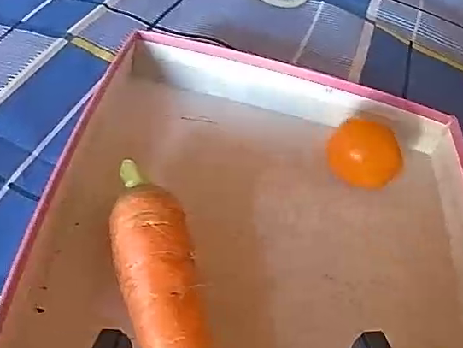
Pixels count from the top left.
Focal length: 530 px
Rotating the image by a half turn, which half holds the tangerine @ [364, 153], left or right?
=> left
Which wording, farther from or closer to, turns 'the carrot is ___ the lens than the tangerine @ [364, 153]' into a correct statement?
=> closer to
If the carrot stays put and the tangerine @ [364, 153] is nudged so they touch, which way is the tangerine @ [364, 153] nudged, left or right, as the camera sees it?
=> left
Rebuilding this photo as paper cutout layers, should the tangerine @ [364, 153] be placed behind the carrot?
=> yes
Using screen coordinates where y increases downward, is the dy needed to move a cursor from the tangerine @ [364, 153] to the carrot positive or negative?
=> positive
